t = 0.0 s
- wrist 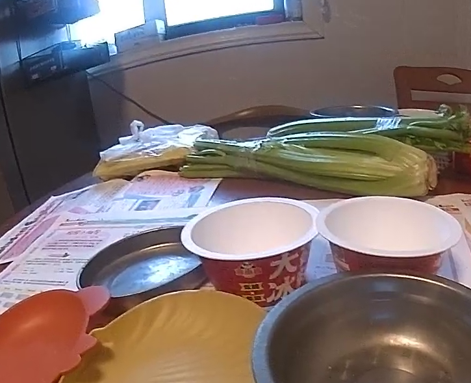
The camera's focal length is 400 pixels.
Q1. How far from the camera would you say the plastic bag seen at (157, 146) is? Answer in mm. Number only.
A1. 737

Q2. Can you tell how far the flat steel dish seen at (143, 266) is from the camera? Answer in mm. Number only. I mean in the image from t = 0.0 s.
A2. 394

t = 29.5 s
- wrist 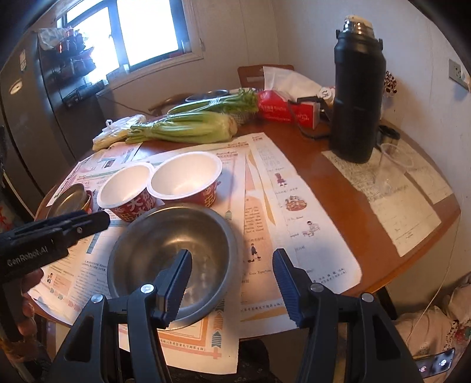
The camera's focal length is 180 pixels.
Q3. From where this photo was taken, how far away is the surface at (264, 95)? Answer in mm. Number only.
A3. 426

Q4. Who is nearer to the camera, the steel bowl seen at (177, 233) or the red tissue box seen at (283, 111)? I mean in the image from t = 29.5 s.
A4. steel bowl

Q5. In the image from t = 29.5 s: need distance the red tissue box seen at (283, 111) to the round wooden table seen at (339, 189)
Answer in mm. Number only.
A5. 270

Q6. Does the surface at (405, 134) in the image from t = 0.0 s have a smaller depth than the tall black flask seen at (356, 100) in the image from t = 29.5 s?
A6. no

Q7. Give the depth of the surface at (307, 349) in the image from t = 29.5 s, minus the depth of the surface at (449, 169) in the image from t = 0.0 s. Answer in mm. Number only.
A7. -492

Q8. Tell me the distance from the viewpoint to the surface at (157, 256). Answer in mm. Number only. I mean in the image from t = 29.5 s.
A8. 210

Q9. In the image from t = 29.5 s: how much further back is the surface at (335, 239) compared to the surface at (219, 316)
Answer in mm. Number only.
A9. 42

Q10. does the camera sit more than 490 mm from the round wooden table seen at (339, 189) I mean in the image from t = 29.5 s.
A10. no

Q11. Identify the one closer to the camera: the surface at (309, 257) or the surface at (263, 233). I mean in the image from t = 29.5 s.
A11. surface at (309, 257)

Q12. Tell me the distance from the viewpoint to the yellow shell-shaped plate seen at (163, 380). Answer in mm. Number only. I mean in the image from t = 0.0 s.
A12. 231

